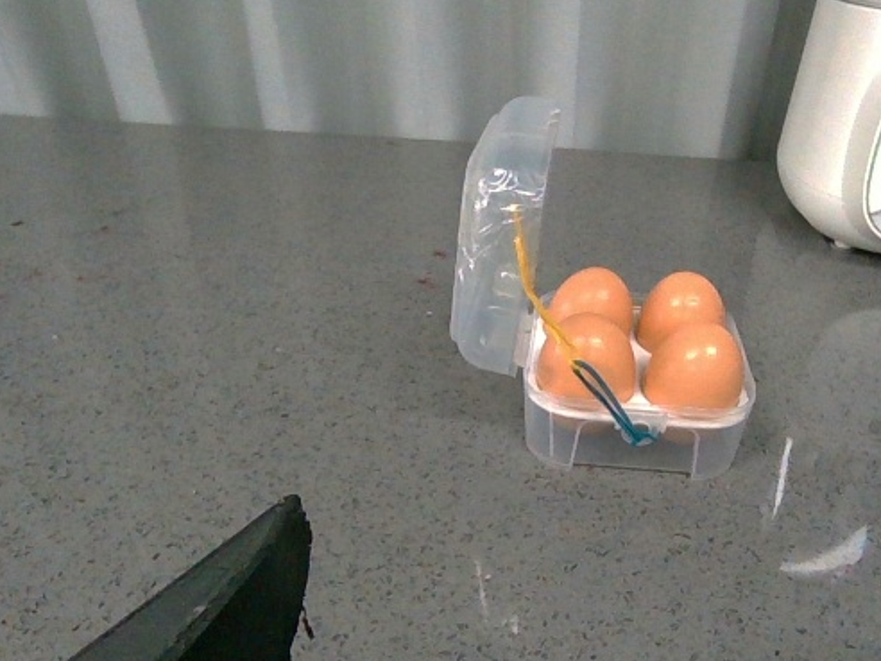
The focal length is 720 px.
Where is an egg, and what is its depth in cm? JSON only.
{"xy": [683, 300], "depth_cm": 33.2}
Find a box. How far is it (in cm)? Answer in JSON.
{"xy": [495, 326], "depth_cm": 29.5}
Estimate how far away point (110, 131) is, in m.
0.728
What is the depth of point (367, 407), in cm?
34.5
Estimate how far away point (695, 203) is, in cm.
62.5
